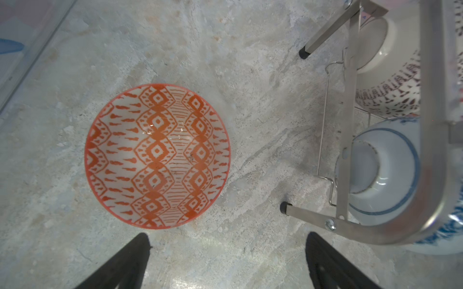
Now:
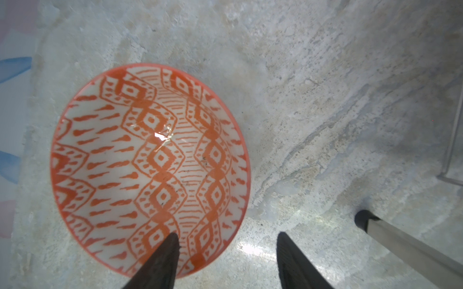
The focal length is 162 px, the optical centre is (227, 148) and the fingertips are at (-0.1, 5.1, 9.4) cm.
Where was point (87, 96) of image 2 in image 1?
[131, 94]
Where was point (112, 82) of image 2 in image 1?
[151, 90]
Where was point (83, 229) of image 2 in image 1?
[100, 188]
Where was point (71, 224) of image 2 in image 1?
[93, 182]
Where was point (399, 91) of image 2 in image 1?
[300, 135]
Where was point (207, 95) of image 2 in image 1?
[211, 111]
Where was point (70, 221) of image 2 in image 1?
[92, 179]
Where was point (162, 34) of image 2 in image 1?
[171, 68]
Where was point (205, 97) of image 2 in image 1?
[208, 113]
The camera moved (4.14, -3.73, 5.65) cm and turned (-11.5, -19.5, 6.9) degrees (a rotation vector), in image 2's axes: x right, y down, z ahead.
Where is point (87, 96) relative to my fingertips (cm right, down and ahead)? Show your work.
Same point in image 1: (131, 94)
Lens distortion: small
With the camera's turn undone = (131, 94) rotated by (11.5, 19.5, -6.9) degrees = (184, 74)
Disparity in x = 184 - 87 = 97 px
Pixels from centre = 184 - 227 = -43 px
Depth = (focal length * move right - pixels from centre * move ahead) / disparity = (162 * 4.14 - (-43) * 5.65) / 97 = (670.68 - (-242.95)) / 97 = 913.63 / 97 = 9.4 cm
Right of the camera ~ -8.2 cm
Down from the camera ~ -2.8 cm
Offset = (right, down, depth) - fingertips = (-8.2, -2.8, 9.4) - (-0.1, 5.1, 9.4) = (-8.1, -7.9, 0.0) cm
Between the fingers? no
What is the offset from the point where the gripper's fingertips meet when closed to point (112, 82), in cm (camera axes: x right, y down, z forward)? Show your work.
Same point in image 1: (151, 90)
Lens distortion: small
With the camera's turn undone = (151, 90) rotated by (11.5, 19.5, -6.9) degrees = (199, 65)
Disparity in x = 199 - 112 = 87 px
Pixels from centre = 199 - 227 = -28 px
Depth = (focal length * move right - pixels from centre * move ahead) / disparity = (162 * 4.14 - (-28) * 5.65) / 87 = (670.68 - (-158.2)) / 87 = 828.88 / 87 = 9.5 cm
Right of the camera ~ -6.8 cm
Down from the camera ~ -3.6 cm
Offset = (right, down, depth) - fingertips = (-6.8, -3.6, 9.5) - (-0.1, 5.1, 9.4) = (-6.7, -8.7, 0.1) cm
Between the fingers? no
